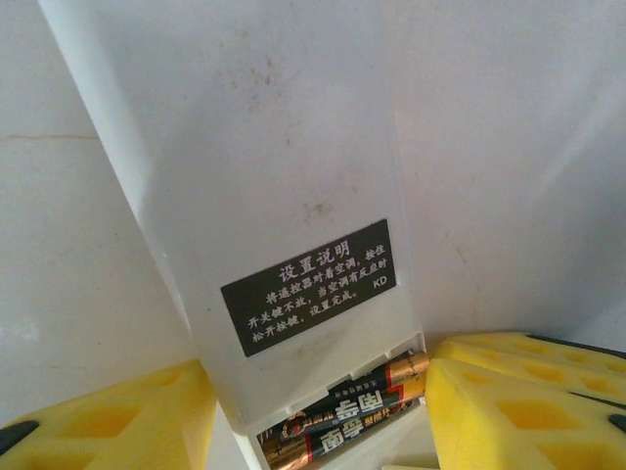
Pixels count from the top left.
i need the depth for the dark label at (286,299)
7.8 centimetres

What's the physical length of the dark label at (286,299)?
3.7 centimetres

